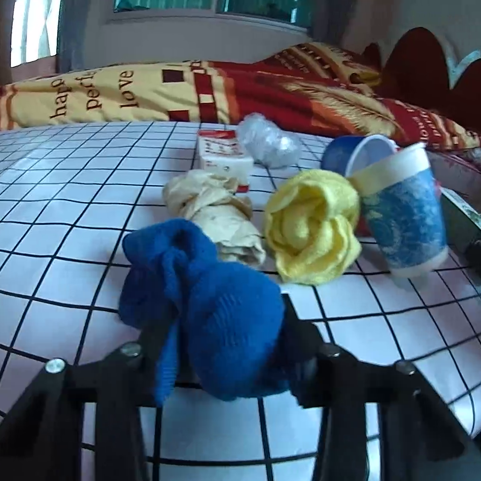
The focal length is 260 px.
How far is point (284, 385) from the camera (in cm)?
8.7
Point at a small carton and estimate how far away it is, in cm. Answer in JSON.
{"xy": [223, 155], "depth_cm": 24.4}
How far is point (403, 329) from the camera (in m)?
0.136
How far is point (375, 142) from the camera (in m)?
0.216
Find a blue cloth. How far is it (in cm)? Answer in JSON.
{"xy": [230, 310], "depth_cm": 8.8}
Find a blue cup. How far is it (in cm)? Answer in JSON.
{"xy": [396, 188], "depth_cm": 13.9}
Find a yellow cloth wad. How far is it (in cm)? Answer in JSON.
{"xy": [313, 214], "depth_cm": 14.9}
